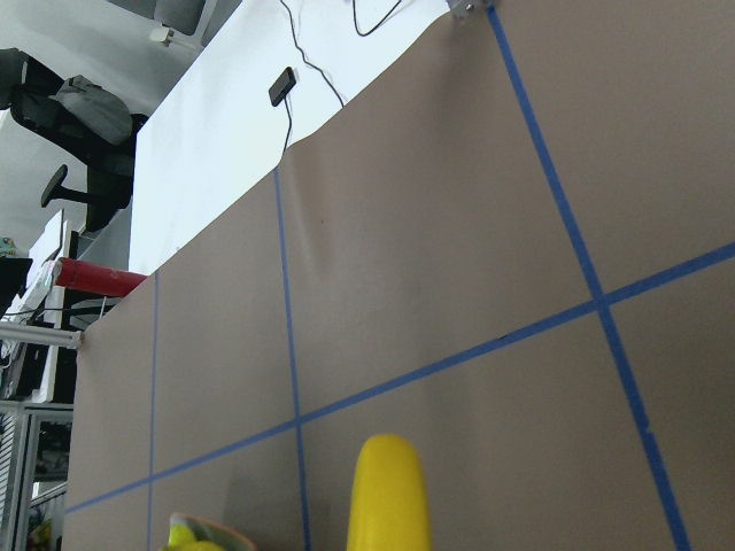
Between point column 501, row 348 and point column 373, row 408, which is at greater depth?
Answer: point column 373, row 408
Estimate depth: point column 592, row 46.
Answer: 50.9 cm
So how far away from us is point column 659, row 370 in this picture?
Answer: 40.5 cm
